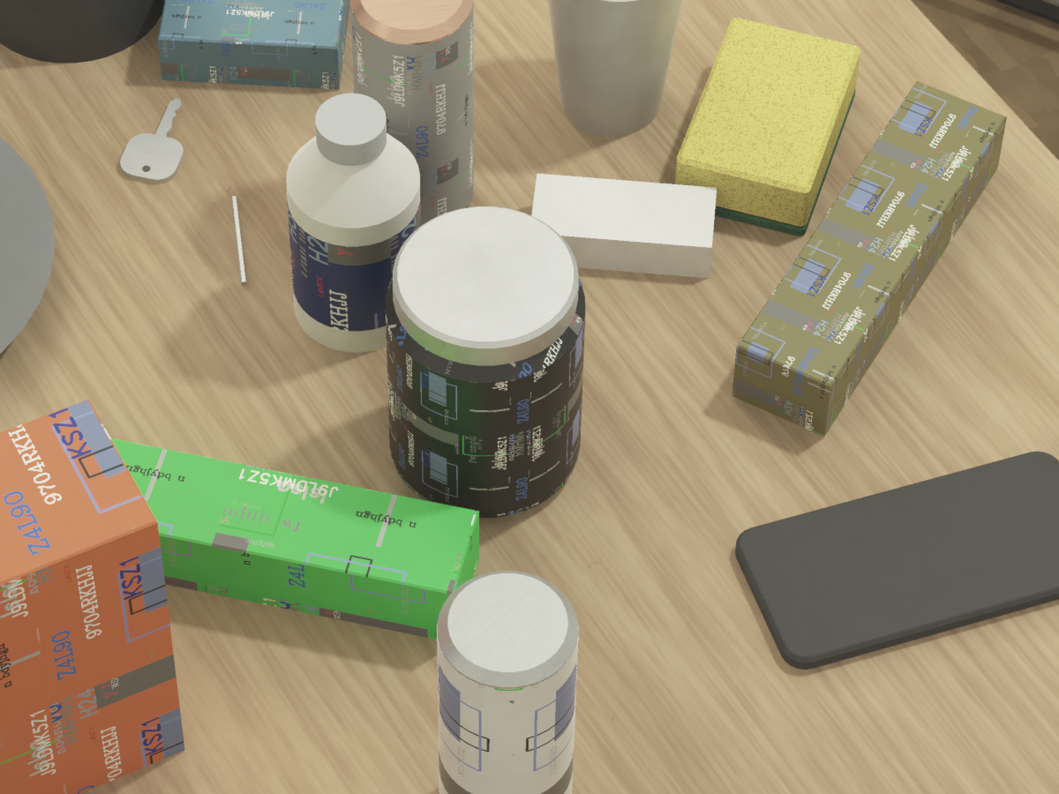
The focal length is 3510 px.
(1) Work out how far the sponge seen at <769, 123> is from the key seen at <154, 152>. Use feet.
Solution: 0.9 feet.
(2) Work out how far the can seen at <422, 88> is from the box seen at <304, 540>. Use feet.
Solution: 0.7 feet.
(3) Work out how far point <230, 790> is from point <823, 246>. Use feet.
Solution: 1.2 feet.
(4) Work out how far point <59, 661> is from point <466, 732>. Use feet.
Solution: 0.5 feet.
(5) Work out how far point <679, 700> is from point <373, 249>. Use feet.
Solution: 0.8 feet.
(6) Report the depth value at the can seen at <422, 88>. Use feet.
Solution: 5.0 feet.
